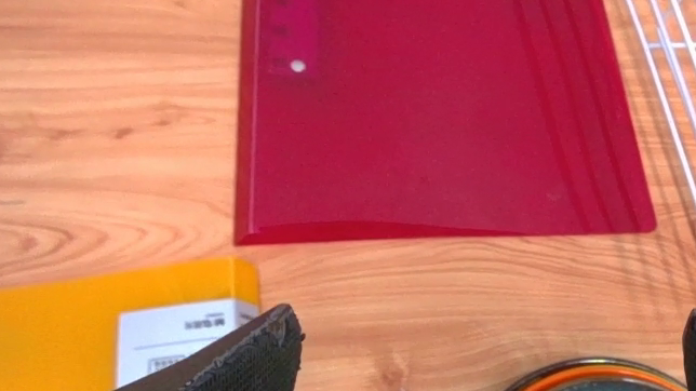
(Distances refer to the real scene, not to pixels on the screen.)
How far does pixel (450,151) sit from pixel (147,255)? 17.6 centimetres
Which has the lower depth value, pixel (460,65) or pixel (27,372)? pixel (27,372)
Out of pixel (147,255) and pixel (593,379), which one is the farther away? pixel (147,255)
What margin of depth does pixel (426,76) have over pixel (8,299)? 7.5 centimetres
